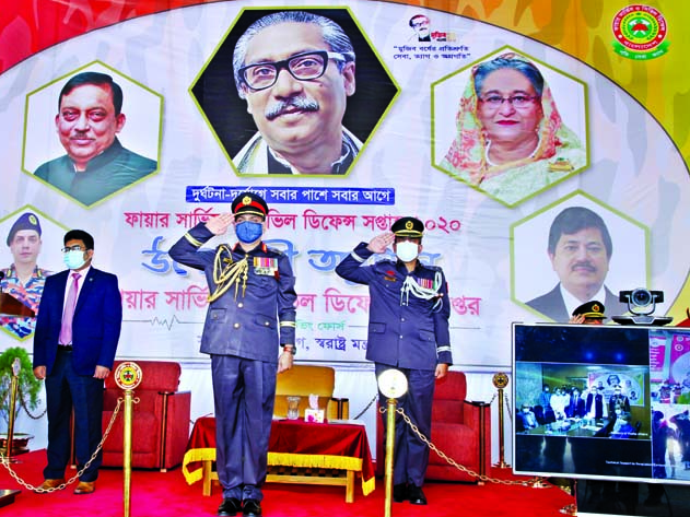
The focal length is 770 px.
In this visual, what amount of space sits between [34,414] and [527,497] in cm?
404

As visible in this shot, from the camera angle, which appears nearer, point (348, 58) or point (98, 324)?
point (98, 324)

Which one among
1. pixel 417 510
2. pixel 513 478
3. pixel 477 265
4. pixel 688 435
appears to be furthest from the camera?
pixel 477 265

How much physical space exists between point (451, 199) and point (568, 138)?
1.10 meters

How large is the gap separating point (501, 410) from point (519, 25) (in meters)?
3.24

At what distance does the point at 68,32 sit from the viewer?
22.2 feet

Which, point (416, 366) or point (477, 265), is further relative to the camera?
point (477, 265)

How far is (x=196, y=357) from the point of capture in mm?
6323

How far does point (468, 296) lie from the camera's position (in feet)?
20.7

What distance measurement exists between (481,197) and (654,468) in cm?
346

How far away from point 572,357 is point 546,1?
421 cm

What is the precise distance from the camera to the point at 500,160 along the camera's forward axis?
6.42 m

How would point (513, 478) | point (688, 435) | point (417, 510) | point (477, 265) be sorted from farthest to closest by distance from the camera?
point (477, 265) → point (513, 478) → point (417, 510) → point (688, 435)

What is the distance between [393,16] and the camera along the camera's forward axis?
21.7 feet

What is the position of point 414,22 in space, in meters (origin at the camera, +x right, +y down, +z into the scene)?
(0.60, -2.04, 6.61)

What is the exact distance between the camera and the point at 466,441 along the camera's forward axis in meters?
5.23

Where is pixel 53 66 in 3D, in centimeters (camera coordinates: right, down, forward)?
(-257, -169, 675)

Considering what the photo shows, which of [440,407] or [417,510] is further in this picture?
[440,407]

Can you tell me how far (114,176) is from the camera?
6572mm

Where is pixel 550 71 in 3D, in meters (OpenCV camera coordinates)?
(1.74, -1.59, 6.49)

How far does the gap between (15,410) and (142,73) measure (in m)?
3.03

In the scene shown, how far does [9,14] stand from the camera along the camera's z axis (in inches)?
270

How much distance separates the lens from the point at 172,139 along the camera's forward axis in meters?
6.60
